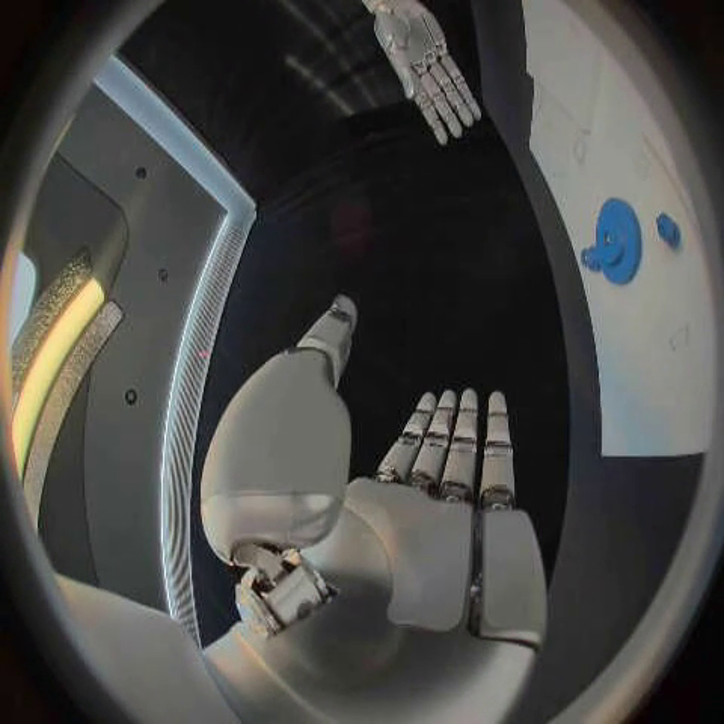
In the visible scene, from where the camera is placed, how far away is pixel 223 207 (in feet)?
4.82

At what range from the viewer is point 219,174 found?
1290 millimetres
